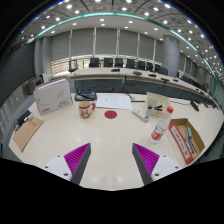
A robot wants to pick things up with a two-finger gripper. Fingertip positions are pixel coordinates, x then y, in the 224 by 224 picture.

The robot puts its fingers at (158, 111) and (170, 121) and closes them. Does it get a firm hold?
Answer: No

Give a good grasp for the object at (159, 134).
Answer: [[160, 110], [175, 117]]

